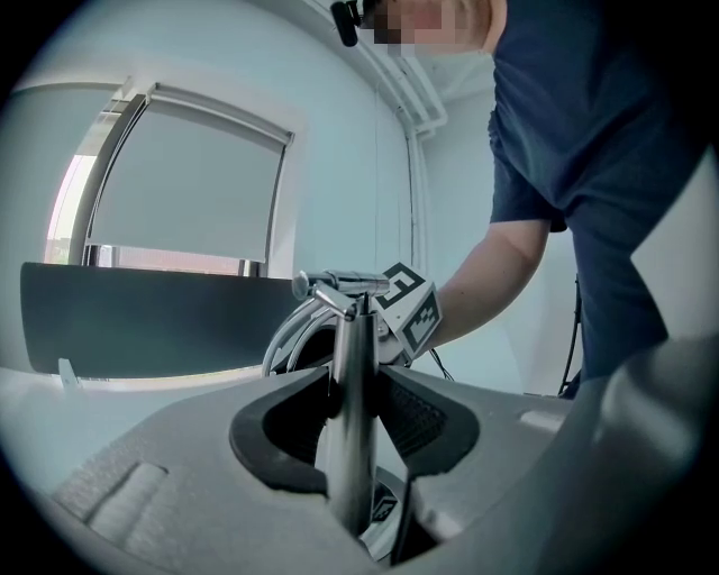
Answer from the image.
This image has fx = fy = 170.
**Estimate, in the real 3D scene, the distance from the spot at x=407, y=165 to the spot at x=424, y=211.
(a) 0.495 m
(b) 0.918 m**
a

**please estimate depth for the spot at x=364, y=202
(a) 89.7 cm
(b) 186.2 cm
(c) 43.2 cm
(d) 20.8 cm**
a

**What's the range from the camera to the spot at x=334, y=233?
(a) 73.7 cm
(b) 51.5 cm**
a

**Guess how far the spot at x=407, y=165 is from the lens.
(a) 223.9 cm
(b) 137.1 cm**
b

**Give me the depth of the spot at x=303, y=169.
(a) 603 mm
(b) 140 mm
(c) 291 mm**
a

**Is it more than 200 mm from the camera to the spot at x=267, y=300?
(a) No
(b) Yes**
b

